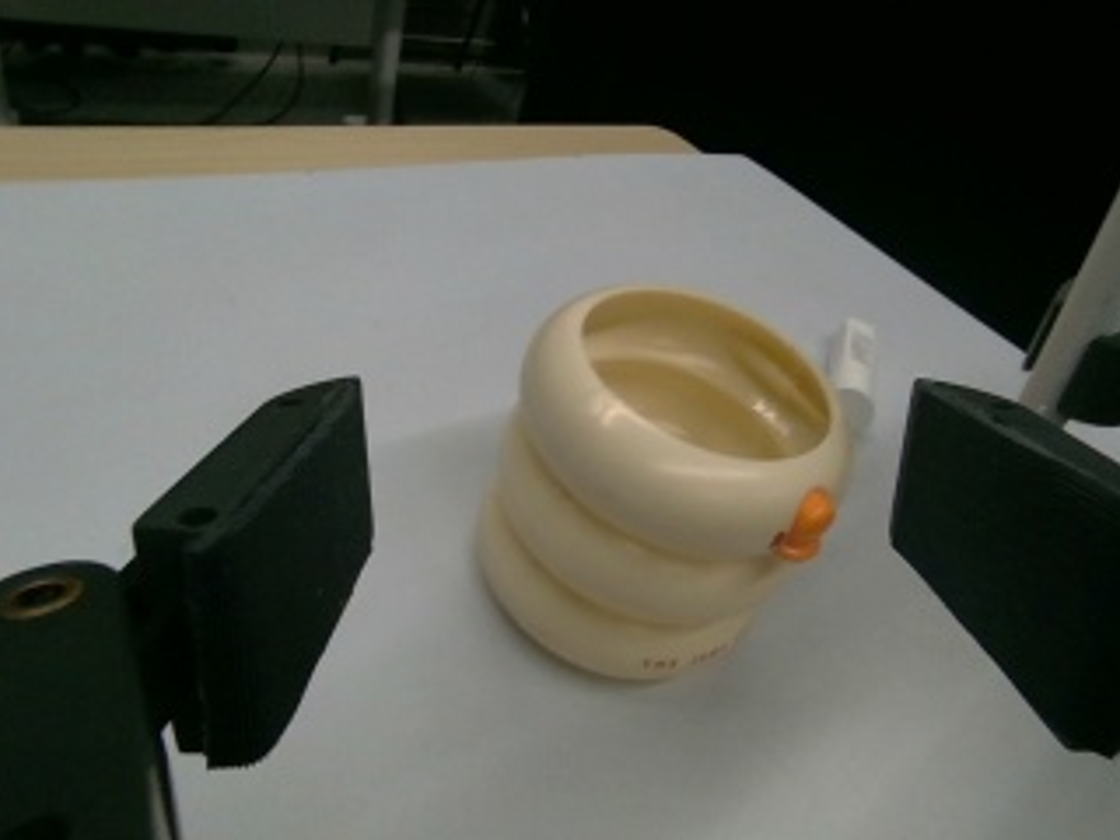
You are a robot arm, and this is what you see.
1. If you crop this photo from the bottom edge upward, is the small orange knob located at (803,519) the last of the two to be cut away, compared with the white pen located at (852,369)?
no
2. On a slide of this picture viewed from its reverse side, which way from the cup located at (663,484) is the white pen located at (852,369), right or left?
left
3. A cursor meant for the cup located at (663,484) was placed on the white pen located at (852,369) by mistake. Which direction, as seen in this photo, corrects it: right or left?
left
